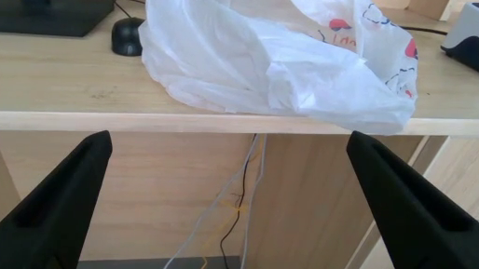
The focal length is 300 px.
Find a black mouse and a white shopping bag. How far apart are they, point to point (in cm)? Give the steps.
Black mouse: pixel (126, 36), depth ≈ 36.1 cm
White shopping bag: pixel (266, 44), depth ≈ 17.4 cm
Difference in the image plane ≈ 15.2 cm
Depth difference = 36.1 − 17.4 = 18.7 cm
Total distance = √(difference in the image plane² + depth difference²) = √(15.2² + 18.7²) = 24.1 cm
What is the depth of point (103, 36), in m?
0.412
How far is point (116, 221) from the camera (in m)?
1.032
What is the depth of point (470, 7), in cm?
39.1
